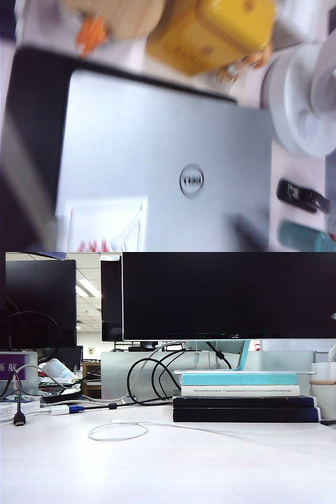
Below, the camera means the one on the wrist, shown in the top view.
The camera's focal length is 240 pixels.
end effector tip to the silver laptop at 157,162 distance ... 0.203m.
fingertip approach offset of the yellow box at 220,31 ... 0.177m.
left-right and up-down from the tool axis to the yellow box at 220,31 ... 0.052m right / 0.039m up.
